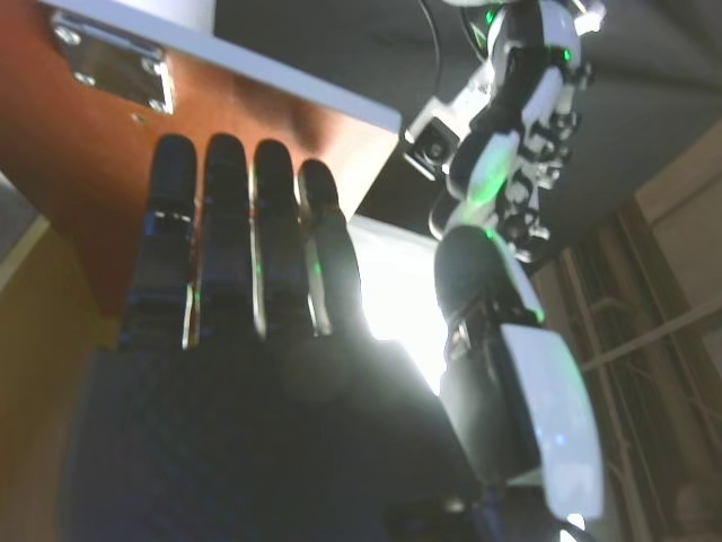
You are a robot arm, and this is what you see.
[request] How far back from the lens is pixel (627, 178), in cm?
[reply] 79.9 cm.
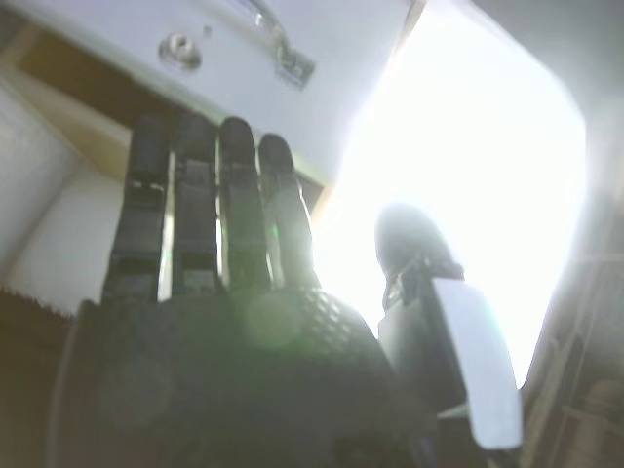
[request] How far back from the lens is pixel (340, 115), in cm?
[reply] 28.4 cm.
